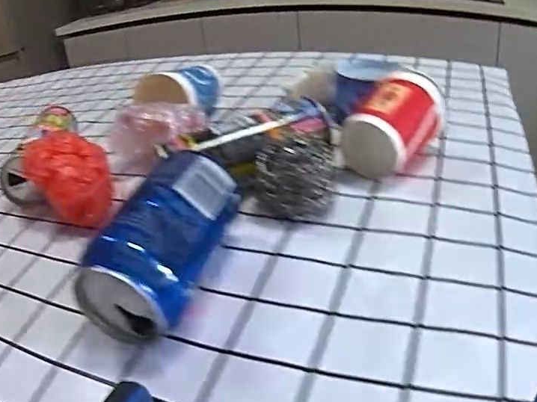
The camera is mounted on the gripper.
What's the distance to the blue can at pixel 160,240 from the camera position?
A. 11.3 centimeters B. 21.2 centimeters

B

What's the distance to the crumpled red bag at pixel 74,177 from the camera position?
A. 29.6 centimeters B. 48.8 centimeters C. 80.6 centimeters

A

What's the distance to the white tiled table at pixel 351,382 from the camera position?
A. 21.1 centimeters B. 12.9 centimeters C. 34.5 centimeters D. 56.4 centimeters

A

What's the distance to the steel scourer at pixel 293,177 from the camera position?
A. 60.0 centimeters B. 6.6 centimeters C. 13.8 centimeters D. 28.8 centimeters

D

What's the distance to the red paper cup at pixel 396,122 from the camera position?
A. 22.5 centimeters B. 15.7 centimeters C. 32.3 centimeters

C

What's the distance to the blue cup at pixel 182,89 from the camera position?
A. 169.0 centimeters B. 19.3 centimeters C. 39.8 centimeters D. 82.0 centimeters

C

